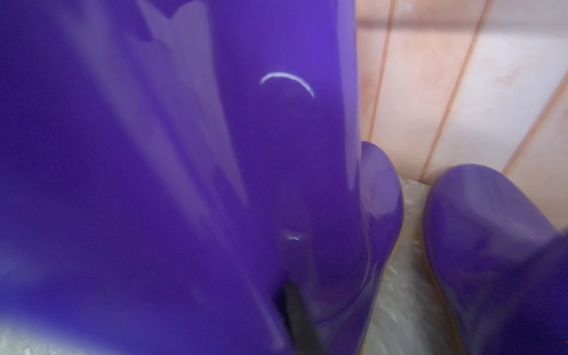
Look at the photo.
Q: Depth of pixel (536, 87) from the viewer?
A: About 0.208 metres from the camera.
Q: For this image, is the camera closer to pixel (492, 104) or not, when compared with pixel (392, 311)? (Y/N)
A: N
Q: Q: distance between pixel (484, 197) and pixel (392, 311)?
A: 0.115 metres or so.
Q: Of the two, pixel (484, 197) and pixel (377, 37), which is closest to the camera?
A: Closer: pixel (484, 197)
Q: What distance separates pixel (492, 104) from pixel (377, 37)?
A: It's about 0.134 metres.
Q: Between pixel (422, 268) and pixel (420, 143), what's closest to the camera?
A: Pixel (422, 268) is closer.
